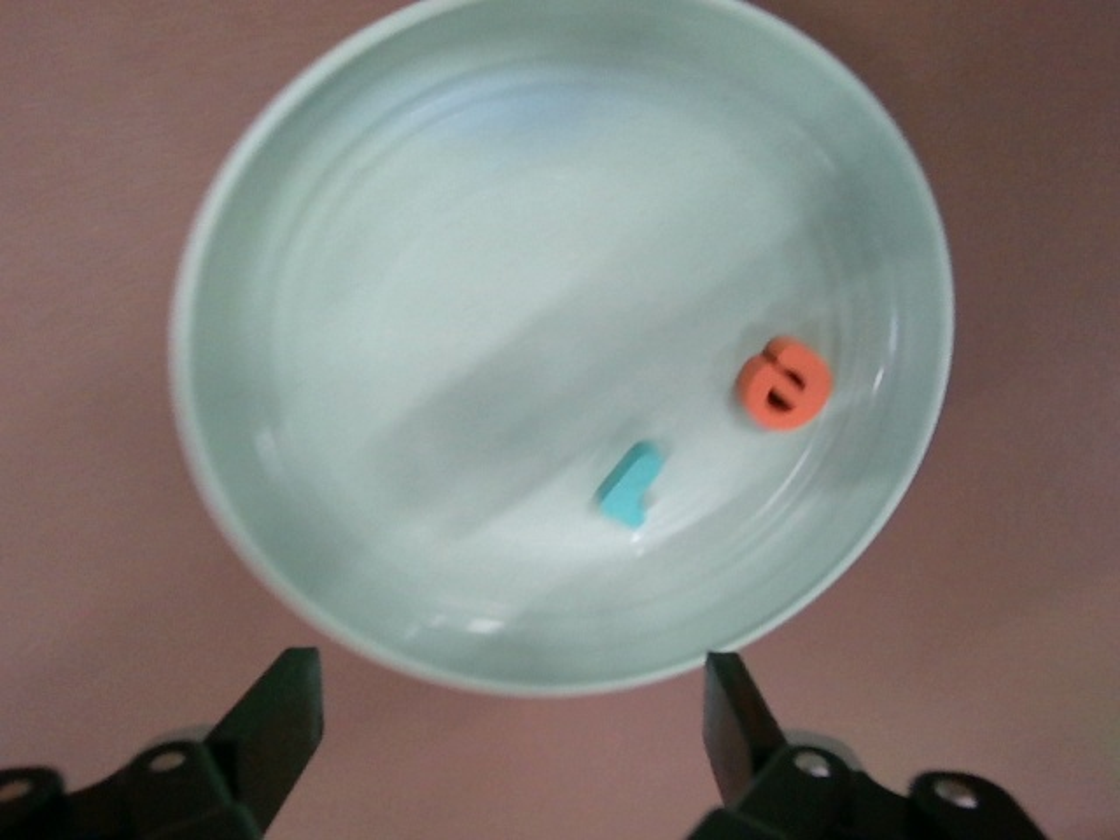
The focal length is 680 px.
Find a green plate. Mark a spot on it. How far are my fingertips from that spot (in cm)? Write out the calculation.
Where the fingertips would meet: at (519, 669), depth ≈ 16.4 cm
Green plate: at (317, 245), depth ≈ 17.1 cm
Ahead = object depth - fingertip depth = 17.1 - 16.4 = 0.7 cm
Right of the fingertips ≈ -5.2 cm
Down from the fingertips ≈ -10.5 cm
Straight-line distance = √(ahead² + right² + down²) = √(0.7² + (-5.2)² + (-10.5)²) = 11.7 cm
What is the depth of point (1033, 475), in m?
0.23
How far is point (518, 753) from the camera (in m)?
0.28
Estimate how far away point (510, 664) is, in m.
0.22
